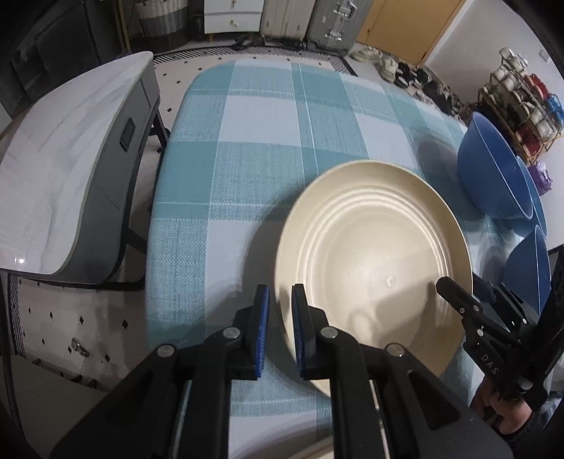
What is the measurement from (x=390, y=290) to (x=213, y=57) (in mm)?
1341

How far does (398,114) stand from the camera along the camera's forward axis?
239 millimetres

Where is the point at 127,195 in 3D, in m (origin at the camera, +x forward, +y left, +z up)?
(0.360, 0.314, 0.079)

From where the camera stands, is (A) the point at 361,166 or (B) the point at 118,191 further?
(B) the point at 118,191

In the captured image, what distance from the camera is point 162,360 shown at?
0.057 m

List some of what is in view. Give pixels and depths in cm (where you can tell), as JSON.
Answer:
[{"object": "cream plate", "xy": [374, 261], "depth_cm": 15.7}, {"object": "checked tablecloth", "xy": [268, 148], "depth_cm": 17.9}, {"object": "white-topped grey side table", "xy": [67, 184]}]

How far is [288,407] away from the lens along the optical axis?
118mm

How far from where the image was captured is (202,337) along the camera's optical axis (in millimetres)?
125

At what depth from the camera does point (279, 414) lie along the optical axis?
115mm

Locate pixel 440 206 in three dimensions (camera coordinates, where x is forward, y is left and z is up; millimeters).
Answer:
(166, -156, 27)

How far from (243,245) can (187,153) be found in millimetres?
95

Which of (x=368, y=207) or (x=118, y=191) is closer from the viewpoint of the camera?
(x=368, y=207)

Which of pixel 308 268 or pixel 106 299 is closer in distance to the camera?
pixel 308 268

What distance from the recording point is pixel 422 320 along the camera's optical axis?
0.149m

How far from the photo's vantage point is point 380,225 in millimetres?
166

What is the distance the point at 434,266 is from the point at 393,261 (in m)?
0.056

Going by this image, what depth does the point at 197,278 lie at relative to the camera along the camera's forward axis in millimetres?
137

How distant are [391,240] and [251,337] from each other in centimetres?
14.2
